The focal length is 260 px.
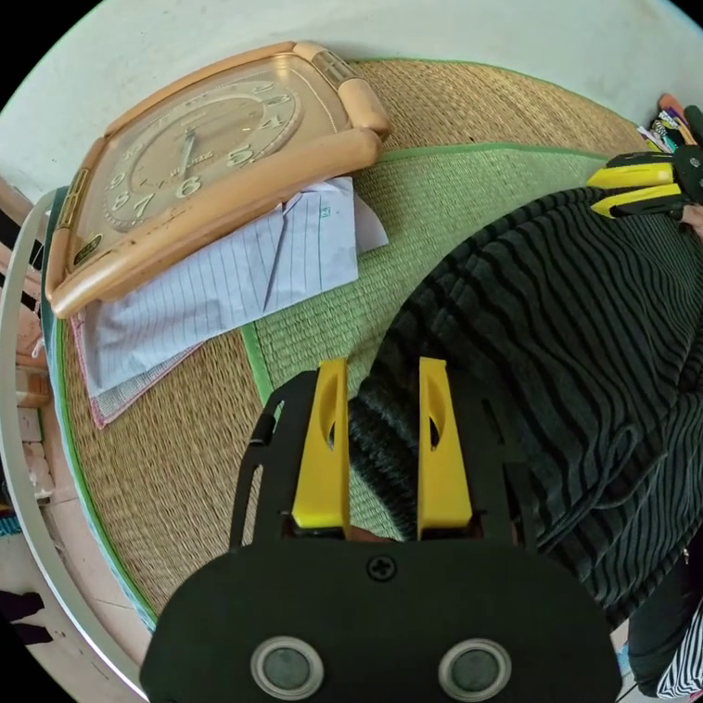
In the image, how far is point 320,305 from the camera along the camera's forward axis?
21.8 centimetres

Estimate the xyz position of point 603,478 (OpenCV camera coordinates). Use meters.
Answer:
(0.243, 0.121, 0.155)

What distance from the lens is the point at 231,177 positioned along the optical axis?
15.9 cm

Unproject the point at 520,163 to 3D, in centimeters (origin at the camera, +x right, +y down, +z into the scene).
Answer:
(21.2, -25.6, 24.6)

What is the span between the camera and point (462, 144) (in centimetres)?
25.1

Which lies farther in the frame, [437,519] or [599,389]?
[599,389]

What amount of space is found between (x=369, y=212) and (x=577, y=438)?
0.867 ft

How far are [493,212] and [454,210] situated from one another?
1.85 inches

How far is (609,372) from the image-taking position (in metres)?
0.18

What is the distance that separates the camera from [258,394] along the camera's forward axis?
208 millimetres

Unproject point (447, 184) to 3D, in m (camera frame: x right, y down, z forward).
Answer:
(0.098, -0.184, 0.238)

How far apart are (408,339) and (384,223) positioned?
11.9 cm

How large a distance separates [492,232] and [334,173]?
154mm

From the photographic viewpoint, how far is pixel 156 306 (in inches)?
8.05

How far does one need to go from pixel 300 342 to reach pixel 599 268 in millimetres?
333

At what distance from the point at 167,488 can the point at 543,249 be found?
1.427 feet

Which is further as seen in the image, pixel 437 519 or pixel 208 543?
pixel 208 543

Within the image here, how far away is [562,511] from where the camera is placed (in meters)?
0.15

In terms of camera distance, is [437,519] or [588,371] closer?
[437,519]

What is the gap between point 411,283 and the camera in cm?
22.0

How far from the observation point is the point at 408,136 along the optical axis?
0.830ft
